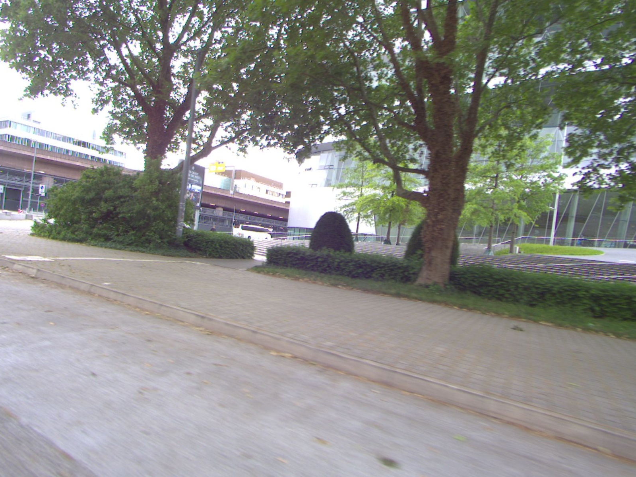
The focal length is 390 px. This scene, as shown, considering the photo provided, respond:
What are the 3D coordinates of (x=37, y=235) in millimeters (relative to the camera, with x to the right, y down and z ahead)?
(-12684, -156, 17127)

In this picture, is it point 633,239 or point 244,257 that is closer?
point 244,257

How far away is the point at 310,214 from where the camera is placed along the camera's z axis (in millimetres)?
76575

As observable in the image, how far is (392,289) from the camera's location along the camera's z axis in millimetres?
12395

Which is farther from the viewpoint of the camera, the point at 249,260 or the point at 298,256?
the point at 249,260

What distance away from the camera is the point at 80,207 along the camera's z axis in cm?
1715

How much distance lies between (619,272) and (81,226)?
2658 centimetres

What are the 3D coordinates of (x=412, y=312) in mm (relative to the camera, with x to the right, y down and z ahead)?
(2128, 1620, 9006)

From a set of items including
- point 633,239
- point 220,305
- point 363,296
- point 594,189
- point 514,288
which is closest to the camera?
point 220,305

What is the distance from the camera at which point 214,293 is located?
8102 mm

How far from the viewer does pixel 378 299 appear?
423 inches

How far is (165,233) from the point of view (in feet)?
58.9

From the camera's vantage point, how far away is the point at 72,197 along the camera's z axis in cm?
1695

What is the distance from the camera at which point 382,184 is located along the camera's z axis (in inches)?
1584

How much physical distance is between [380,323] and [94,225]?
1519cm

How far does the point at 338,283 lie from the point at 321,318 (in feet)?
20.7

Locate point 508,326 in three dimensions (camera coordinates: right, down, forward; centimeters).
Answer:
(419, 187, 881)

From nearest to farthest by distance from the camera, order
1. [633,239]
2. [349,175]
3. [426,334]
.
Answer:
[426,334]
[349,175]
[633,239]

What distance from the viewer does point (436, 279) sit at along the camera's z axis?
41.1 ft

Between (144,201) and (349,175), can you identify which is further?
(349,175)

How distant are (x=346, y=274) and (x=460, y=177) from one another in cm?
519

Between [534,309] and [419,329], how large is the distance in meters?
5.87

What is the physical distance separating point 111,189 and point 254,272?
877 cm
